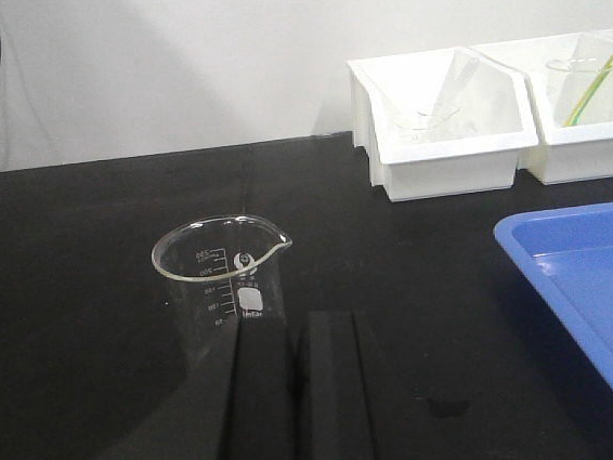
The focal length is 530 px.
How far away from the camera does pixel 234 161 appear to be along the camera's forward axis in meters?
0.739

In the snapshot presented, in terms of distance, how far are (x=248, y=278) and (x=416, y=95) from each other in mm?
497

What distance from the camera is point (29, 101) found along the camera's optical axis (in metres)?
0.765

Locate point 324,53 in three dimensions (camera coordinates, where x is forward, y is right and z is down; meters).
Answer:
(0.755, 0.026, -0.252)

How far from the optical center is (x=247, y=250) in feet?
1.178

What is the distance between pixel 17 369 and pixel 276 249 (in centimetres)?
23.0

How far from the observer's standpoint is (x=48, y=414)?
35.3 cm

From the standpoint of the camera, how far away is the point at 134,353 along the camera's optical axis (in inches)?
15.65

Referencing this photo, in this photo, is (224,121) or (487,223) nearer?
(487,223)

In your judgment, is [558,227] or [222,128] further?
[222,128]

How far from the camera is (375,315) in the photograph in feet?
1.332

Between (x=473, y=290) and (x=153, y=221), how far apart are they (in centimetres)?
35.4

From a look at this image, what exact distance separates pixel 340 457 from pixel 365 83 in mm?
545

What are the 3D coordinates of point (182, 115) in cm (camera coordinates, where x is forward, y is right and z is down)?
(78.8, -18.4, -17.1)

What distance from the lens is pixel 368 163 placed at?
67.7cm

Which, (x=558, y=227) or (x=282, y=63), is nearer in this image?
(x=558, y=227)

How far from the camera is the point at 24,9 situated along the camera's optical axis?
70.6 centimetres

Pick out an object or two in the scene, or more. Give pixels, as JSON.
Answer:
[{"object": "glass beaker", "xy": [221, 275]}]
